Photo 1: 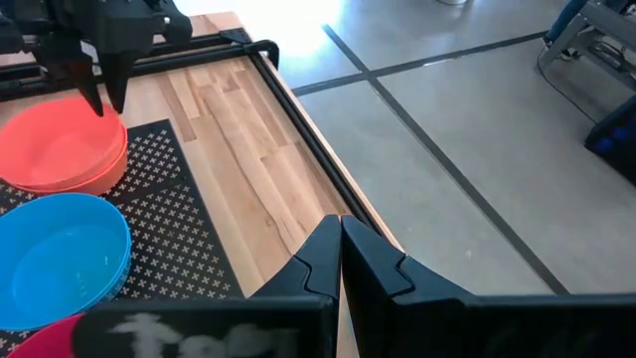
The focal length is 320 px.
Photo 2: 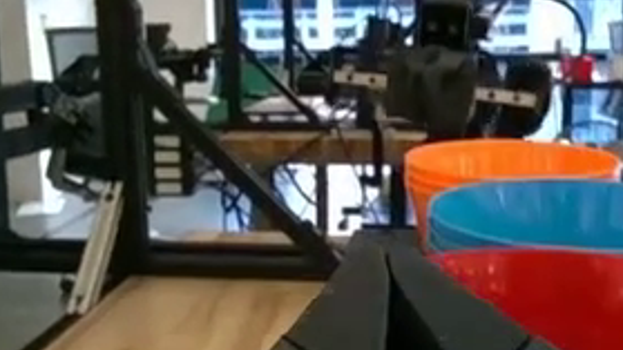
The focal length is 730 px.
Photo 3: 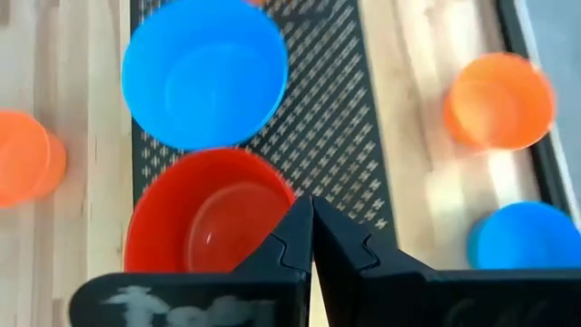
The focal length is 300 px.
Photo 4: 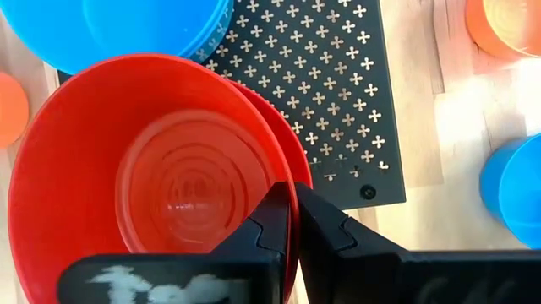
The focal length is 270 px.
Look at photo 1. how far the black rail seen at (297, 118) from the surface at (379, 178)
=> 1.09m.
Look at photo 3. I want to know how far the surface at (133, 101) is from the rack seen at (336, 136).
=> 0.16m.
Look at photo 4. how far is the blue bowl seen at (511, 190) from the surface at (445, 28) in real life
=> 0.18m.
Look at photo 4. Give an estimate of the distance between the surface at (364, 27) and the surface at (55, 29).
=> 0.18m.
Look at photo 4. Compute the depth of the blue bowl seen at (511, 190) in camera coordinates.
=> 0.28m.
